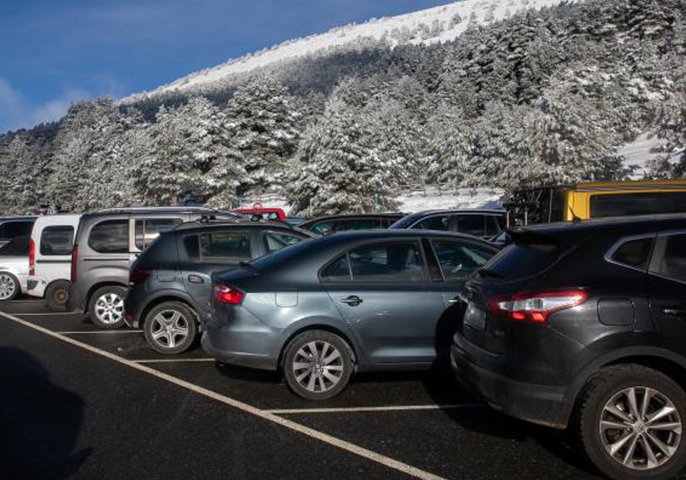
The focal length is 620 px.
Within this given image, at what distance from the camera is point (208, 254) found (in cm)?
808

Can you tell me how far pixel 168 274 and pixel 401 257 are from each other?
330 centimetres

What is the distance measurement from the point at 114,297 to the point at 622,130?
60.7 m

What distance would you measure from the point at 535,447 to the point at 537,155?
36.8 meters

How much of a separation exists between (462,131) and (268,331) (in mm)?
61586

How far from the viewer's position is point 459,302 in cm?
577

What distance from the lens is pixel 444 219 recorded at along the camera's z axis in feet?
44.6

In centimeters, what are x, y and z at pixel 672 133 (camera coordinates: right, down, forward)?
(1908, -617, 3596)

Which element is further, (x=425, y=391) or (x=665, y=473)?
(x=425, y=391)

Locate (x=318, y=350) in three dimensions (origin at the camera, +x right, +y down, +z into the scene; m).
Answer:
(-0.23, 1.04, 5.85)

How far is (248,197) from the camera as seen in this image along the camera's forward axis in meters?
52.6

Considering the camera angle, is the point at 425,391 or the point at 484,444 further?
the point at 425,391

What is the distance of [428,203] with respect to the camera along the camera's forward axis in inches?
2154

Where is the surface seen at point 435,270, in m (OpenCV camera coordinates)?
(0.90, 0.30, 6.08)

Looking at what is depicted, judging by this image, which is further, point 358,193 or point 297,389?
point 358,193

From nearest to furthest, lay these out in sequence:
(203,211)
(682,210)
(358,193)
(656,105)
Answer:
1. (682,210)
2. (203,211)
3. (358,193)
4. (656,105)

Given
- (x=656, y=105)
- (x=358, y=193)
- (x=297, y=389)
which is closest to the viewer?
(x=297, y=389)

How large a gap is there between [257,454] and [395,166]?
159ft

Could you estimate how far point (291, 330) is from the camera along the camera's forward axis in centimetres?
576

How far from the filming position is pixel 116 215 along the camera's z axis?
31.9 ft

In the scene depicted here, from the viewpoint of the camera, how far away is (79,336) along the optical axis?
913 centimetres

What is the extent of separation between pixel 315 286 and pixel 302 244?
0.59m

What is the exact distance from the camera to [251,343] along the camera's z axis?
5.78 metres
